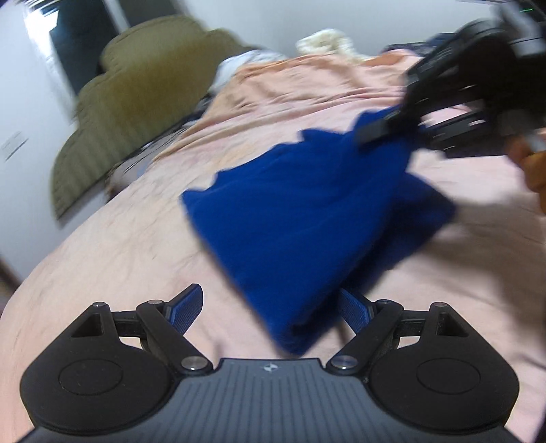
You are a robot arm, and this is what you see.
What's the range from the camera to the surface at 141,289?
0.278 metres.
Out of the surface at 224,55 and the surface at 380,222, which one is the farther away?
The surface at 224,55.
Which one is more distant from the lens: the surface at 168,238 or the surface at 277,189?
The surface at 168,238.
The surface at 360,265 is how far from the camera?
0.187 metres.
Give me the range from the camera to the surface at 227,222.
0.256 metres.
